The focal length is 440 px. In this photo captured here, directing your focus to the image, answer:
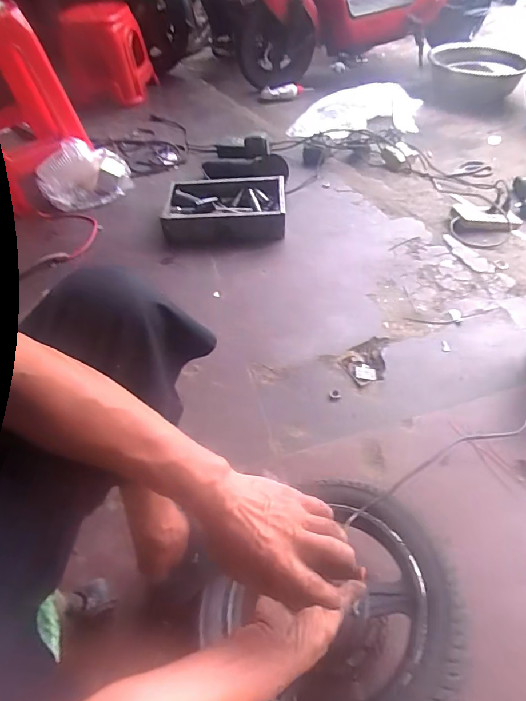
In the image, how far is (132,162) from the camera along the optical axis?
1.65 m

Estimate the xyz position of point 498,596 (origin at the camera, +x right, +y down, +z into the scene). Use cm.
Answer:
(34.9, 36.4, 65.5)

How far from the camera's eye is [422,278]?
3.627 feet

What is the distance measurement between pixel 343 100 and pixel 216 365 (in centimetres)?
148.3

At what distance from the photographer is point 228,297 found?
1110mm

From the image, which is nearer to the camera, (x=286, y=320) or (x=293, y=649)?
(x=293, y=649)

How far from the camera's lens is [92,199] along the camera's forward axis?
1.42 meters

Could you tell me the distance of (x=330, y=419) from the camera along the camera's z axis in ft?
2.78

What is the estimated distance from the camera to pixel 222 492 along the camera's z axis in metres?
0.41

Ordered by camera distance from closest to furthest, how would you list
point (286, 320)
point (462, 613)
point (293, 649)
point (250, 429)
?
1. point (293, 649)
2. point (462, 613)
3. point (250, 429)
4. point (286, 320)

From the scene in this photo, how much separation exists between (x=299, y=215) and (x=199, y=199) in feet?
1.01

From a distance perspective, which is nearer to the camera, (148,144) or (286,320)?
(286,320)

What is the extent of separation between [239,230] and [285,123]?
1.01 m

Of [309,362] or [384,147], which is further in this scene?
[384,147]

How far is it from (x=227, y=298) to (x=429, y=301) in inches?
19.20

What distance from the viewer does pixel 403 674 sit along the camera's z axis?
1.594ft

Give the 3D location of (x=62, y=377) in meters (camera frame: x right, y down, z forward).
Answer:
(-0.162, 0.022, 0.356)

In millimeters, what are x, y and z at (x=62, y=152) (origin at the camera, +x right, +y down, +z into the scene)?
(-610, -601, 1341)

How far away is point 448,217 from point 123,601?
1.25m

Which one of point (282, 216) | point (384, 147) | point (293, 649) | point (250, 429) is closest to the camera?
point (293, 649)

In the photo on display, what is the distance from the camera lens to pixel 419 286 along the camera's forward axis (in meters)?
1.09

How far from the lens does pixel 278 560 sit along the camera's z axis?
380 mm

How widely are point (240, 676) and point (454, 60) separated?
264.7 cm
